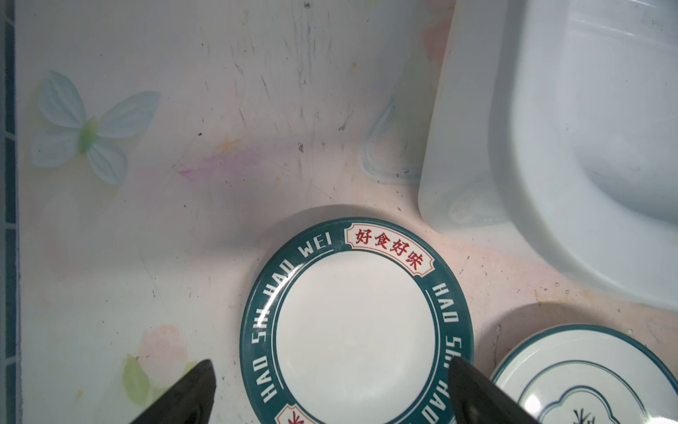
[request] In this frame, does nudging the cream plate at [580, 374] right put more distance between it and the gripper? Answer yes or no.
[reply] Yes.
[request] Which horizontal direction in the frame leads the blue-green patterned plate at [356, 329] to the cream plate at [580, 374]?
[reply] Right.
